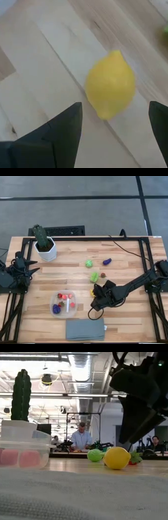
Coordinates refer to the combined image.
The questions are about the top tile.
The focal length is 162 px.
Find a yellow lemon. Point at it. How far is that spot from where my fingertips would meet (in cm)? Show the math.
Where the fingertips would meet: pixel (116, 107), depth ~ 10.9 cm
Yellow lemon: pixel (110, 84), depth ~ 12.7 cm
Forward = object depth - fingertip depth = 12.7 - 10.9 = 1.8 cm
Right of the fingertips ~ -0.3 cm
Down from the fingertips ~ -1.5 cm
Total distance = sqrt(forward**2 + right**2 + down**2) = sqrt(1.8**2 + (-0.3)**2 + (-1.5)**2) = 2.4 cm
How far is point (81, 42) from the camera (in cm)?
17.2
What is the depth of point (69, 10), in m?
0.179
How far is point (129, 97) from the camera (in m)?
0.135
